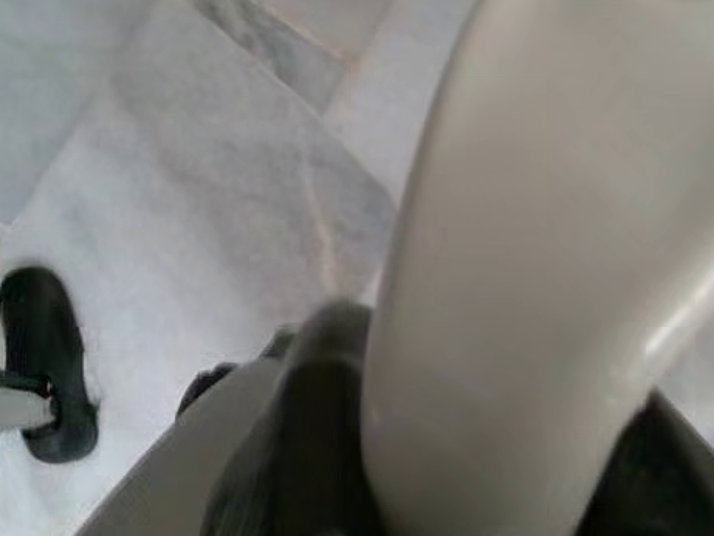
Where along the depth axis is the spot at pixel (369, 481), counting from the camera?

6.3 cm

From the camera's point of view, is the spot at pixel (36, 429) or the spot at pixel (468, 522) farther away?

The spot at pixel (36, 429)

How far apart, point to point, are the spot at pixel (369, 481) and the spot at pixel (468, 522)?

1.0 cm

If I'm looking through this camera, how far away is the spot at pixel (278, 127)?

61.8 cm

